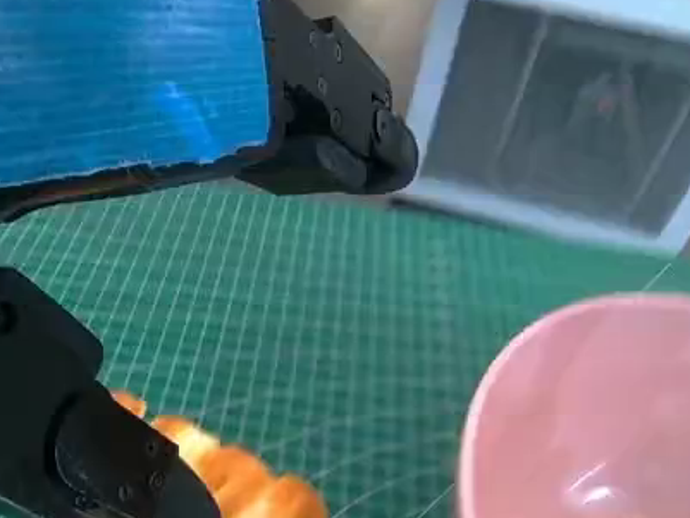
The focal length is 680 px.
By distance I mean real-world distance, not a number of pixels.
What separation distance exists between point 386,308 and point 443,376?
50 millimetres

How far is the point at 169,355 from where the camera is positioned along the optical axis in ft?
1.07

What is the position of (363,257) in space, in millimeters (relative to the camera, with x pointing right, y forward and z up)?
(10, 401, 1)

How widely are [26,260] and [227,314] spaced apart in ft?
0.38

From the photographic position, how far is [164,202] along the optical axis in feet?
1.34

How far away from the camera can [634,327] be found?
0.28 meters

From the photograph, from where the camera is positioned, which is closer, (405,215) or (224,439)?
(224,439)

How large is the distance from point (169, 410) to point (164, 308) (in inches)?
2.49

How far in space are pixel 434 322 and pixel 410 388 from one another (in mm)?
48

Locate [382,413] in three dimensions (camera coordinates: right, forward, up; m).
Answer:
(0.017, 0.322, -0.073)

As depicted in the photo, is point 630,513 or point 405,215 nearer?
point 630,513

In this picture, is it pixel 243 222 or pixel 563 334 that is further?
pixel 243 222

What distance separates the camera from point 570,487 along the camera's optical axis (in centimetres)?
30.3

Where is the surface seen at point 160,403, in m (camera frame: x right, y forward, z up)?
(-0.085, 0.305, -0.067)

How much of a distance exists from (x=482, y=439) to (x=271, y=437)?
0.363 ft

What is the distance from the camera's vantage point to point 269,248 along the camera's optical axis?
0.39 meters

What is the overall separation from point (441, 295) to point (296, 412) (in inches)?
4.63

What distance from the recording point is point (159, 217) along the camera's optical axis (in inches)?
15.70

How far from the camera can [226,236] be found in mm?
395

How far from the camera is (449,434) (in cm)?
32.1

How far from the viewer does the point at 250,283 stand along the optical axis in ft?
1.22
